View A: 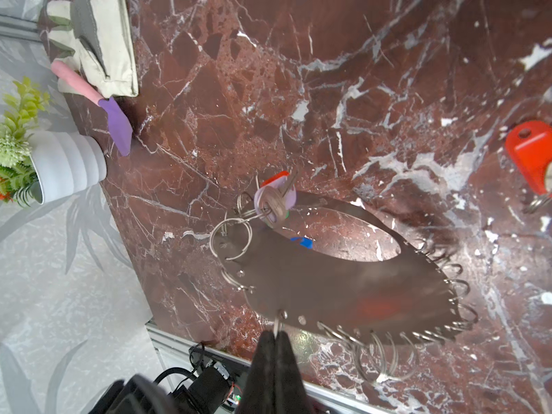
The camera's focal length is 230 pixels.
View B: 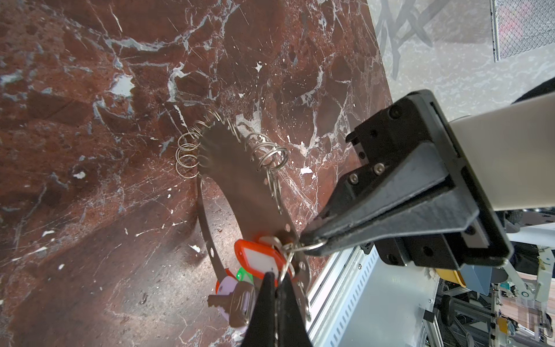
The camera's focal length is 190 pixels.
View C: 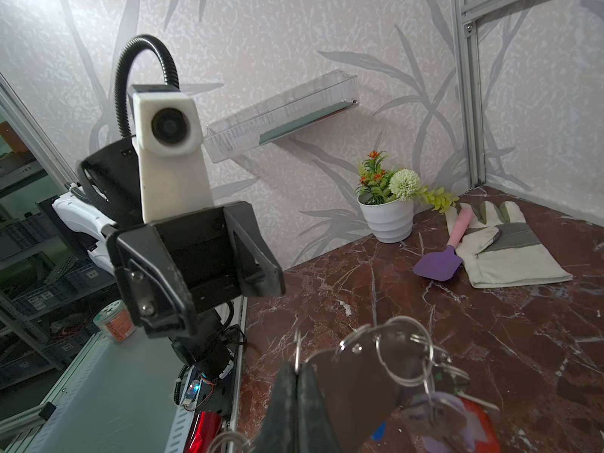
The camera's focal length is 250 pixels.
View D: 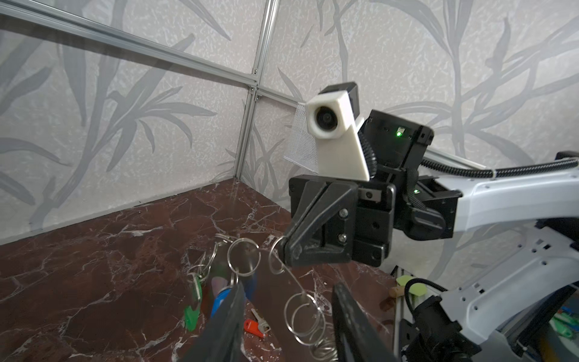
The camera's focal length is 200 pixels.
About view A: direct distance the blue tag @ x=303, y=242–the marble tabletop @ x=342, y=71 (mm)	167
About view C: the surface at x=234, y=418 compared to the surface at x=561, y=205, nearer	surface at x=234, y=418
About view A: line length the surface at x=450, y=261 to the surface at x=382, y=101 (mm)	137
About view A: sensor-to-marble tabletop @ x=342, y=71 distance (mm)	201
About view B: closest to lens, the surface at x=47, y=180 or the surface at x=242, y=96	surface at x=47, y=180
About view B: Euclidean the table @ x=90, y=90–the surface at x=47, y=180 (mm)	72
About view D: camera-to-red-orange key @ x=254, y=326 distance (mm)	391
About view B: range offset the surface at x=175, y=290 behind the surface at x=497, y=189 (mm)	88
